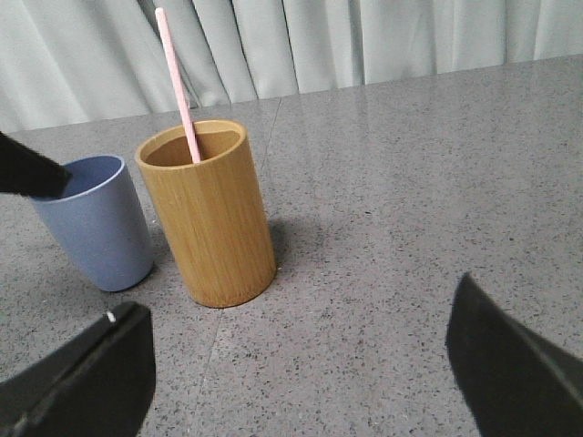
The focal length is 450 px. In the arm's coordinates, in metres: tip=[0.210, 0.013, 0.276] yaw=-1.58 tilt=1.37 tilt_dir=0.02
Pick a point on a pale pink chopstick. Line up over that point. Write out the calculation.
Pale pink chopstick: at (160, 15)
Going straight down, the gripper lands: below the image
Offset right in the image ~ -0.089 m
Offset up in the image ~ 0.272 m
Image right, in the arm's axes = (cos(yaw), sin(yaw)) = (cos(-1.58), sin(-1.58)) = (-0.009, -1.000)
Image up, in the arm's axes = (-sin(yaw), cos(yaw)) = (1.000, -0.009)
Move = offset right * image right + offset up * image up = -0.089 * (-0.009, -1.000) + 0.272 * (1.000, -0.009) = (0.273, 0.087) m
Goal = tip + move = (0.210, 0.013) + (0.273, 0.087) = (0.483, 0.100) m
Length of the move = sqrt(0.273**2 + 0.087**2) = 0.287 m
Lined up to begin with (within 0.02 m)? 0.287 >= 0.02, so no
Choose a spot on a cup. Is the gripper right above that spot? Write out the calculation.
Cup: at (207, 200)
Going straight down, the gripper lands: below the image
Offset right in the image ~ -0.071 m
Offset up in the image ~ 0.183 m
Image right, in the arm's axes = (cos(yaw), sin(yaw)) = (cos(-1.58), sin(-1.58)) = (-0.009, -1.000)
Image up, in the arm's axes = (-sin(yaw), cos(yaw)) = (1.000, -0.009)
Move = offset right * image right + offset up * image up = -0.071 * (-0.009, -1.000) + 0.183 * (1.000, -0.009) = (0.184, 0.069) m
Goal = tip + move = (0.210, 0.013) + (0.184, 0.069) = (0.394, 0.082) m
Length of the move = sqrt(0.184**2 + 0.069**2) = 0.197 m
Lined up (within 0.02 m)? 0.197 >= 0.02, so no
